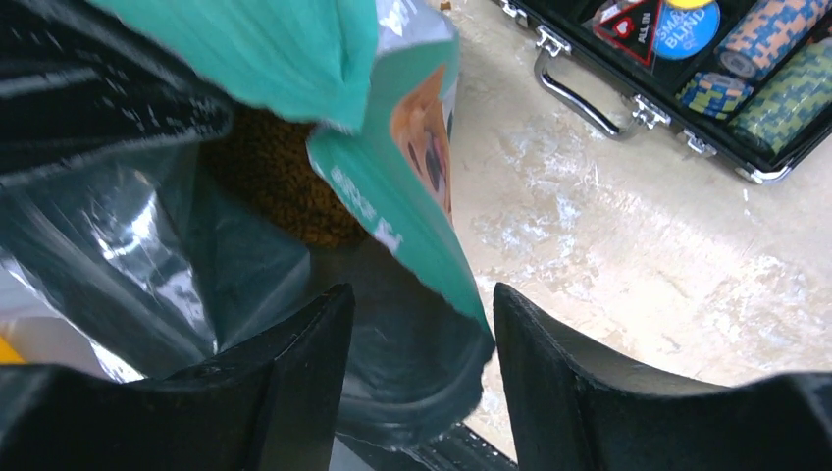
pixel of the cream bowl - Can't see any cream bowl.
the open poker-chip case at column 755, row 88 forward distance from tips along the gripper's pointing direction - 213 mm.
